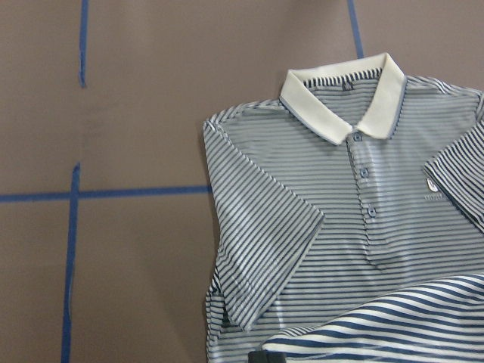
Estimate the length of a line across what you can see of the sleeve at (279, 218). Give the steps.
Physical span ≈ 13.1 cm
Edges: (219, 224), (323, 215)
Span in the image = √((323 − 219)² + (224 − 215)²) = 104 px
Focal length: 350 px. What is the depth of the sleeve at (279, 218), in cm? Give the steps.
Depth = focal length × physical span / span in the image = 350 × 13.1 / 104 = 44.1 cm
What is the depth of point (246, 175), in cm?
45.3
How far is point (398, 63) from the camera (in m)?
0.52
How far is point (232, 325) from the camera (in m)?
0.40
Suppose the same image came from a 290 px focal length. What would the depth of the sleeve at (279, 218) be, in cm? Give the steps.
Depth = focal length × physical span / span in the image = 290 × 13.1 / 104 = 36.5 cm
